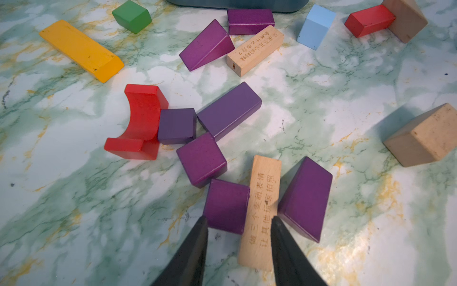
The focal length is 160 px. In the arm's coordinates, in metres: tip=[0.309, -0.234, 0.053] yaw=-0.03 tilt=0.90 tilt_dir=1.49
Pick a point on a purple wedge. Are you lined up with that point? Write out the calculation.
Purple wedge: at (305, 198)
Going straight down, the gripper lands at: (234, 223)
Gap right in the picture ≈ 0.058 m
Gap up in the picture ≈ 0.016 m
Picture right, in the arm's axes = (cos(yaw), sin(yaw)) = (cos(-0.03), sin(-0.03)) = (1.000, -0.030)
Picture up, in the arm's axes = (-sin(yaw), cos(yaw)) = (0.030, 1.000)
Move = gap right × picture right + gap up × picture up = 0.058 × (1.000, -0.030) + 0.016 × (0.030, 1.000) = (0.058, 0.014) m
New position = tip + move = (0.309, -0.234) + (0.058, 0.014) = (0.367, -0.220) m
Distance to move = √(0.058² + 0.014²) = 0.060 m
Lined up (within 0.02 m)? 0.060 ≥ 0.02, so no
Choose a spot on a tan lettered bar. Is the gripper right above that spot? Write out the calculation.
Tan lettered bar: at (262, 210)
Going straight down, the gripper lands at: (234, 223)
Gap right in the picture ≈ 0.022 m
Gap up in the picture ≈ 0.008 m
Picture right, in the arm's axes = (cos(yaw), sin(yaw)) = (cos(-0.03), sin(-0.03)) = (1.000, -0.030)
Picture up, in the arm's axes = (-sin(yaw), cos(yaw)) = (0.030, 1.000)
Move = gap right × picture right + gap up × picture up = 0.022 × (1.000, -0.030) + 0.008 × (0.030, 1.000) = (0.022, 0.007) m
New position = tip + move = (0.309, -0.234) + (0.022, 0.007) = (0.331, -0.227) m
Distance to move = √(0.022² + 0.007²) = 0.023 m
Lined up (within 0.02 m)? 0.023 ≥ 0.02, so no
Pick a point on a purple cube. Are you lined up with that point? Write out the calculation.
Purple cube: at (226, 205)
Going straight down, the gripper lands at: (234, 223)
Gap right in the picture ≈ -0.006 m
Gap up in the picture ≈ 0.011 m
Picture right, in the arm's axes = (cos(yaw), sin(yaw)) = (cos(-0.03), sin(-0.03)) = (1.000, -0.030)
Picture up, in the arm's axes = (-sin(yaw), cos(yaw)) = (0.030, 1.000)
Move = gap right × picture right + gap up × picture up = -0.006 × (1.000, -0.030) + 0.011 × (0.030, 1.000) = (-0.006, 0.011) m
New position = tip + move = (0.309, -0.234) + (-0.006, 0.011) = (0.303, -0.223) m
Distance to move = √((-0.006)² + 0.011²) = 0.013 m
Lined up (within 0.02 m)? 0.013 < 0.02, so yes
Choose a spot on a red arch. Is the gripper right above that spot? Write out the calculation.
Red arch: at (141, 119)
Going straight down, the gripper lands at: (234, 223)
Gap right in the picture ≈ -0.085 m
Gap up in the picture ≈ 0.079 m
Picture right, in the arm's axes = (cos(yaw), sin(yaw)) = (cos(-0.03), sin(-0.03)) = (1.000, -0.030)
Picture up, in the arm's axes = (-sin(yaw), cos(yaw)) = (0.030, 1.000)
Move = gap right × picture right + gap up × picture up = -0.085 × (1.000, -0.030) + 0.079 × (0.030, 1.000) = (-0.083, 0.082) m
New position = tip + move = (0.309, -0.234) + (-0.083, 0.082) = (0.226, -0.152) m
Distance to move = √((-0.083)² + 0.082²) = 0.117 m
Lined up (within 0.02 m)? 0.117 ≥ 0.02, so no
